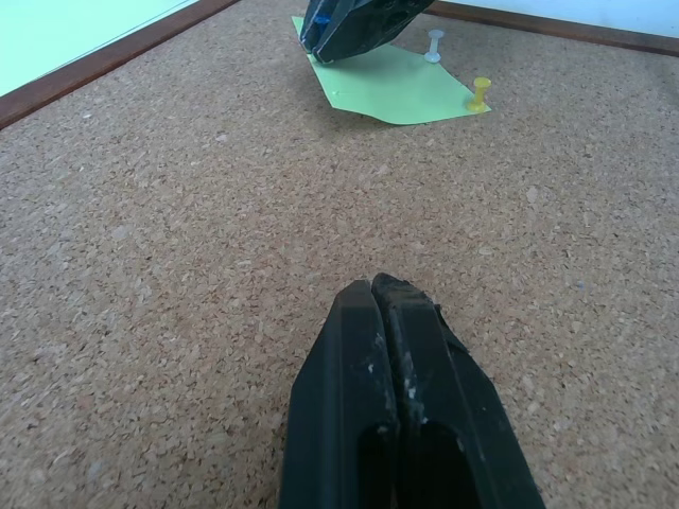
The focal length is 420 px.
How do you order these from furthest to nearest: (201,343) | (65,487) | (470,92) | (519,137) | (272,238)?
(470,92) → (519,137) → (272,238) → (201,343) → (65,487)

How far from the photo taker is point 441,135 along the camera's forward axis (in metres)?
0.16

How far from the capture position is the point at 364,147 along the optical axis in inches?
6.02

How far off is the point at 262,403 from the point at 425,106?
0.13 meters

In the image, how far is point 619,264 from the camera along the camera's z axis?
119mm

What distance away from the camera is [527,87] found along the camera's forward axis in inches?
7.31

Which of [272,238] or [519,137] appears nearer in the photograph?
[272,238]

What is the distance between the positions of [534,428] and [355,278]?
0.05 meters

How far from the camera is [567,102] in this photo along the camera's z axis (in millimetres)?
178

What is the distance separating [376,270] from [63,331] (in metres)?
0.08

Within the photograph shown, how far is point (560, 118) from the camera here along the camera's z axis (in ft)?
0.56

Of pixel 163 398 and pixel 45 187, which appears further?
pixel 45 187

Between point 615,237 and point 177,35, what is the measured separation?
0.719 ft

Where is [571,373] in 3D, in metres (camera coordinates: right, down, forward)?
(0.054, 0.027, 0.097)

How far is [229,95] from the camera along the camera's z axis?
0.18 meters

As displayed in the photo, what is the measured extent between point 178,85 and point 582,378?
184 millimetres

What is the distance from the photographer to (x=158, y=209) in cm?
12.9

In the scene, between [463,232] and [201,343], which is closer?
[201,343]

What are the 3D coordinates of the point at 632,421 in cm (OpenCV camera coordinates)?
(6.4, 3.6, 9.0)

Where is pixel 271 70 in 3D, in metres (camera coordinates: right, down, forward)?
(-0.031, -0.086, 0.192)

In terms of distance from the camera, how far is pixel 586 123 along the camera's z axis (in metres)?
0.17

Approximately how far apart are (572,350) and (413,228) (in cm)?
5.3

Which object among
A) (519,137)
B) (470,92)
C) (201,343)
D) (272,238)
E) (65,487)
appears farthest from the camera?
(470,92)
